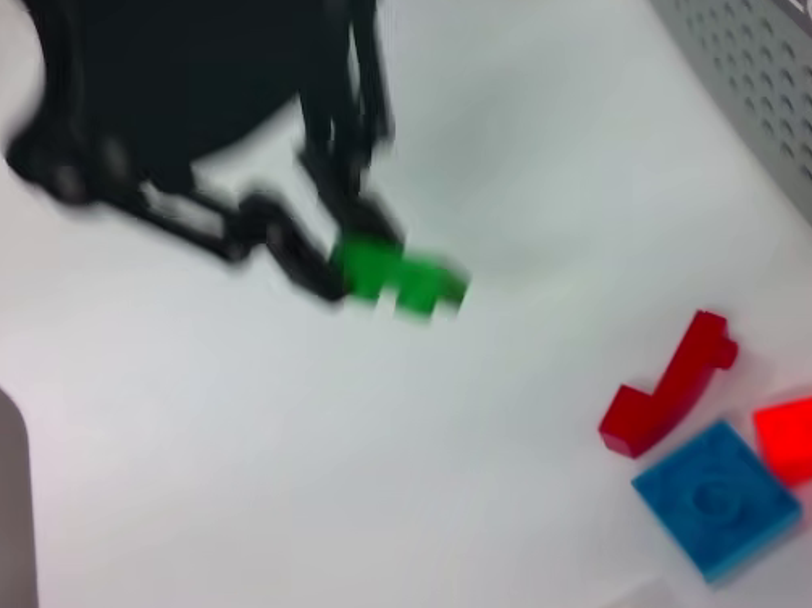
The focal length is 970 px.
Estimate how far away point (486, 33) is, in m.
0.404
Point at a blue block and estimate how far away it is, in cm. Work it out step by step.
Pixel: (712, 492)
Edge pixels: (672, 534), (762, 466)
Size in pixels = √((762 − 672)² + (534 − 466)²) = 113 px
Actual size ≈ 3.0 cm
Depth = focal length × actual size / size in pixels = 970 × 3.0 / 113 = 25.8 cm
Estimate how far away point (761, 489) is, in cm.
25.9
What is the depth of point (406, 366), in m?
0.330
